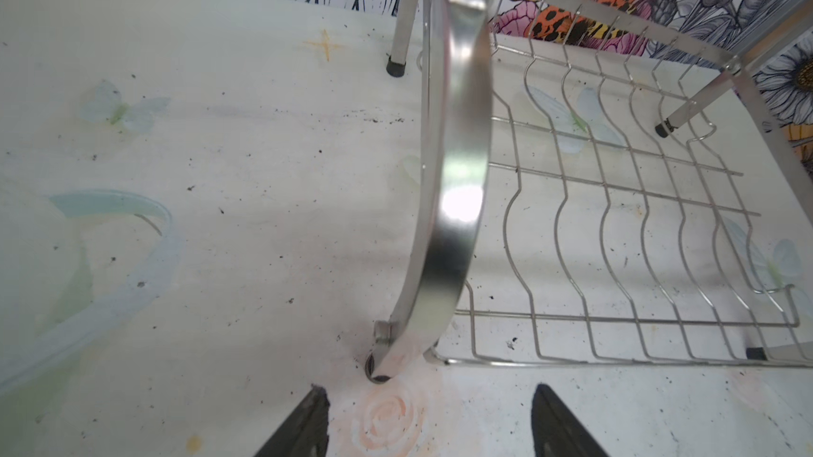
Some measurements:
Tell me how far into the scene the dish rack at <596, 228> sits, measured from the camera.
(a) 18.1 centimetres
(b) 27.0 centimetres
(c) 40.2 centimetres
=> (b)
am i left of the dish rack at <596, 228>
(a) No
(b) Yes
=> (b)
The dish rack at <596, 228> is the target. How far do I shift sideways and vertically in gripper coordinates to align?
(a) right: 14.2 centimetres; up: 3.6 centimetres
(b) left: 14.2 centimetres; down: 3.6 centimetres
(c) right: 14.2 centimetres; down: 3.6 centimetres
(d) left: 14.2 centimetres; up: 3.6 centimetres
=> (c)
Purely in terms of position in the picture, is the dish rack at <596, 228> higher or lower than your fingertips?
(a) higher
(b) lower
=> (a)
